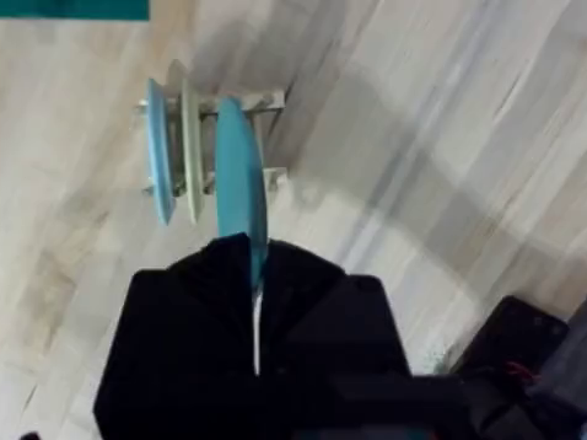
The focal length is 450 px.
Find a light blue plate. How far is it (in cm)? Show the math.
Pixel: (155, 98)
Endpoints: (152, 78), (166, 224)
Apparent size = √((166 - 152)² + (224 - 78)²) = 147 px
True size ≈ 10.3 cm
Distance = focal length · true size / apparent size = 450 · 10.3 / 147 = 31.5 cm
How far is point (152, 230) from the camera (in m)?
0.44
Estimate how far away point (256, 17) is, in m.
0.38
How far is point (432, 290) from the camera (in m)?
0.44
